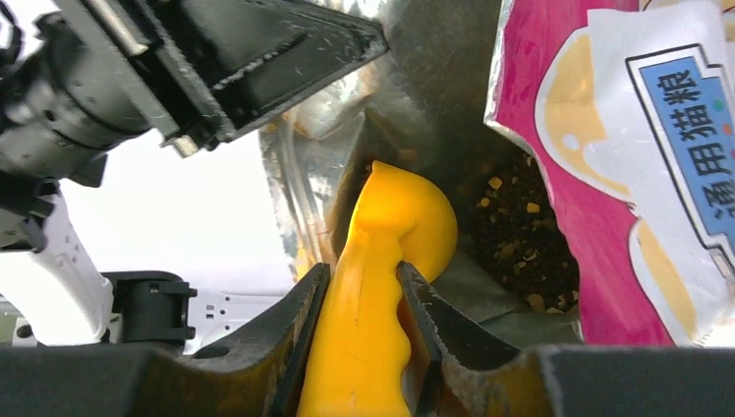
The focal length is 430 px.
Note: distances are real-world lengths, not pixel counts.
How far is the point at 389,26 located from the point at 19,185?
0.722 ft

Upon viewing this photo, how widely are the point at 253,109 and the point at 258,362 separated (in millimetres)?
158

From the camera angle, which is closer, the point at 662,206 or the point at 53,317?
the point at 662,206

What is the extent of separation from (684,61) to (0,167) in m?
0.304

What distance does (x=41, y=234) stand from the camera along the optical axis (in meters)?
0.273

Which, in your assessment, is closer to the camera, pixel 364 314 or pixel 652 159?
pixel 364 314

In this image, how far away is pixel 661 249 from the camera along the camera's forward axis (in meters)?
0.131

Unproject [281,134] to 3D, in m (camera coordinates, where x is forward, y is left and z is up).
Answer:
(0.222, 0.045, 0.039)

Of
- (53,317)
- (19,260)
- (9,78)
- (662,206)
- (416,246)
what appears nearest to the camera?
(662,206)

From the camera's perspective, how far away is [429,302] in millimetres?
101

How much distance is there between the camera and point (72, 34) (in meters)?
0.183

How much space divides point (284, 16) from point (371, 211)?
9.0cm

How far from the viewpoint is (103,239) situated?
708 millimetres

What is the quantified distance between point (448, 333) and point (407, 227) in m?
0.092

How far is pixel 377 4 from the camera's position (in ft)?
0.595

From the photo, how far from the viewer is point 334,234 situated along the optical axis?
22.2 centimetres

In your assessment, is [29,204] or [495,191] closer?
[29,204]

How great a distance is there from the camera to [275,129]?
0.724 feet

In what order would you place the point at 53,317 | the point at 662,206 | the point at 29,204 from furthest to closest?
1. the point at 53,317
2. the point at 29,204
3. the point at 662,206

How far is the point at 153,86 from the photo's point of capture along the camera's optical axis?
0.587ft

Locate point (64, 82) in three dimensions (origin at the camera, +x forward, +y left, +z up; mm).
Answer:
(189, 136, 57)

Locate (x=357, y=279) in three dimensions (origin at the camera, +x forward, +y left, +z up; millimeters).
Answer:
(119, 3, -20)

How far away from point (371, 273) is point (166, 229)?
27.85 inches
